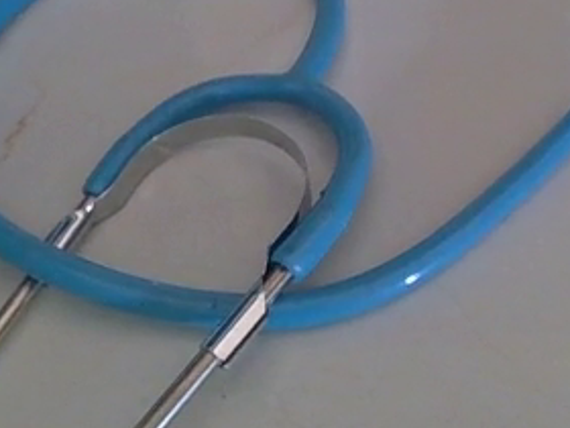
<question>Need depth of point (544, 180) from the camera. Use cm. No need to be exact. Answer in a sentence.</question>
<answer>Measured from the camera, point (544, 180) is 20 centimetres away.</answer>
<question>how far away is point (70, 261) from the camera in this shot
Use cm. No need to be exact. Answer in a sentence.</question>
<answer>Point (70, 261) sits 18 centimetres from the camera.</answer>
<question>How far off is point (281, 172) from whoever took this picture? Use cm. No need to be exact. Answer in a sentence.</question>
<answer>Point (281, 172) has a depth from the camera of 21 centimetres.</answer>
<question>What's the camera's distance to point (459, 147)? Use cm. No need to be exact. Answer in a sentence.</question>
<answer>The depth at point (459, 147) is 21 centimetres.</answer>
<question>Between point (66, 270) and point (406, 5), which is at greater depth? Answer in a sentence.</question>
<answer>Of point (66, 270) and point (406, 5), the camera is farther from point (406, 5).</answer>
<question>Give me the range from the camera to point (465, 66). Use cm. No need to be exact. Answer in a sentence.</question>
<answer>The distance between the lens and point (465, 66) is 22 centimetres.</answer>
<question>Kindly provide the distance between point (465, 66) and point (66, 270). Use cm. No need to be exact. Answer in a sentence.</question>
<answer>The distance separating point (465, 66) and point (66, 270) is roughly 12 centimetres.</answer>
